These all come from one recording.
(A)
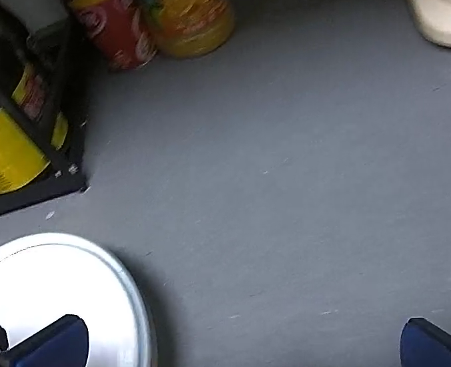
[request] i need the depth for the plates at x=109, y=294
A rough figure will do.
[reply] Looks like 32 centimetres.
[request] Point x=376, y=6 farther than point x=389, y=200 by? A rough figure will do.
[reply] Around 12 centimetres deeper.
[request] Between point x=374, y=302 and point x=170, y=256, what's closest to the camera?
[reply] Point x=374, y=302.
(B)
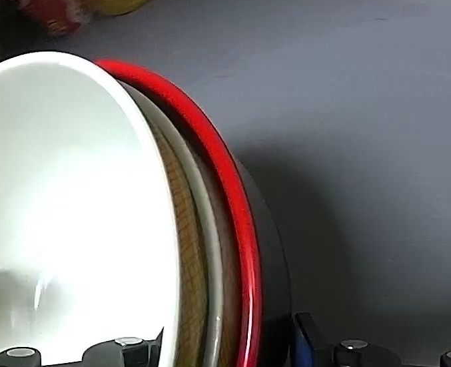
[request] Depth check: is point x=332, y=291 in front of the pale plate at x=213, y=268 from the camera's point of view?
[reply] No
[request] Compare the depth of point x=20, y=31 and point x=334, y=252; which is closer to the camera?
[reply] The nearer one is point x=334, y=252.
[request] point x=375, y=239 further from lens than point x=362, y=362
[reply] Yes
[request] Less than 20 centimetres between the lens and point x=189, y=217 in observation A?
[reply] No
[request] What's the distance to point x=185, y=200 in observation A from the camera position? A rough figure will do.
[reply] 37 centimetres, roughly.
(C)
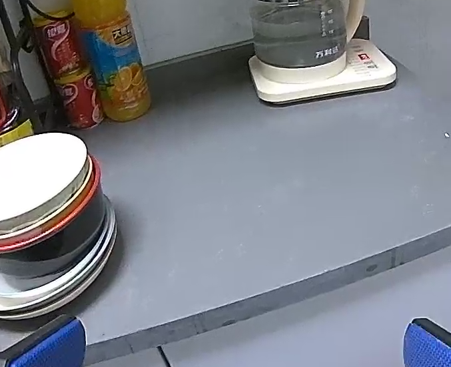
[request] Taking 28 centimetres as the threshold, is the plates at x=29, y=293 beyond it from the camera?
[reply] Yes
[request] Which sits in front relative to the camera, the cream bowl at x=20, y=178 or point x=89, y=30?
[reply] It looks like the cream bowl at x=20, y=178 is nearer.
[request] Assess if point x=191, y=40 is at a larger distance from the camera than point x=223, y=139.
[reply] Yes
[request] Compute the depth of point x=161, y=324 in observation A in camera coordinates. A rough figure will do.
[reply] That's 32 centimetres.
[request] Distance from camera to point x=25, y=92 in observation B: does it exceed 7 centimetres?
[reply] Yes
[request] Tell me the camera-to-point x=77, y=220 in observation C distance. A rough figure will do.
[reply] Roughly 46 centimetres from the viewpoint.
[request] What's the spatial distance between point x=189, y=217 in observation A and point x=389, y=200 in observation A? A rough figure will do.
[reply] It comes to 14 centimetres.
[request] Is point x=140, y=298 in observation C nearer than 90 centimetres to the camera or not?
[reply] Yes
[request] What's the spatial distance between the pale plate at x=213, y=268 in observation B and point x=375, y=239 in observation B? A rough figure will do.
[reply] About 16 centimetres.
